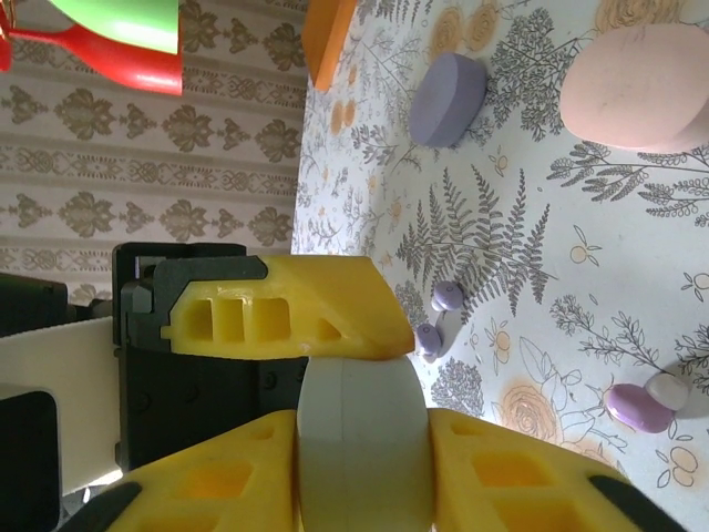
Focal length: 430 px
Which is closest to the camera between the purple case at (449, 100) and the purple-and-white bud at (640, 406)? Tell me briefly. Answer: I'd say the purple-and-white bud.
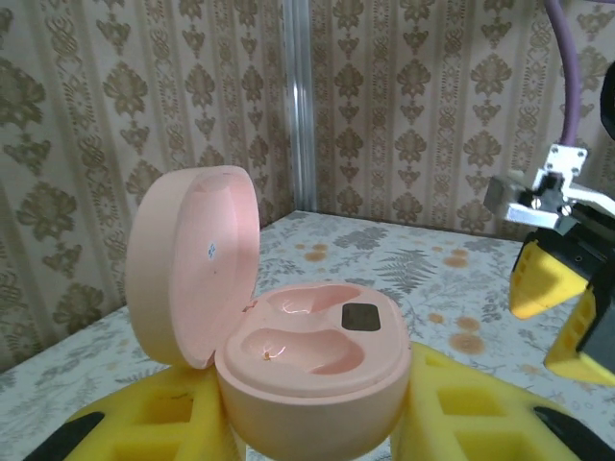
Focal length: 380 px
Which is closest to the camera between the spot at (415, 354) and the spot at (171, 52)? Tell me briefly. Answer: I'd say the spot at (415, 354).
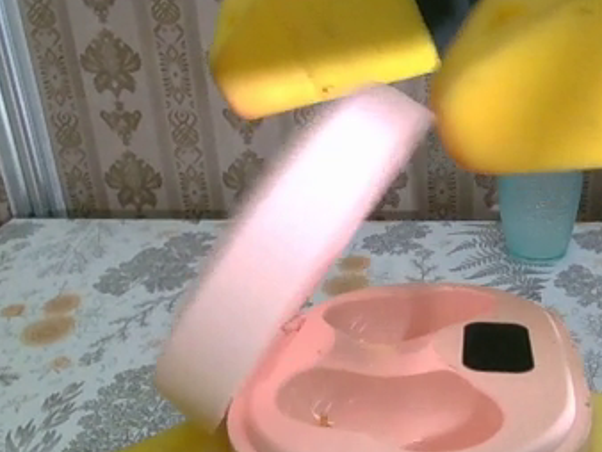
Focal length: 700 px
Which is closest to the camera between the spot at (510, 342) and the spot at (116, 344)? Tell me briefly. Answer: I'd say the spot at (510, 342).
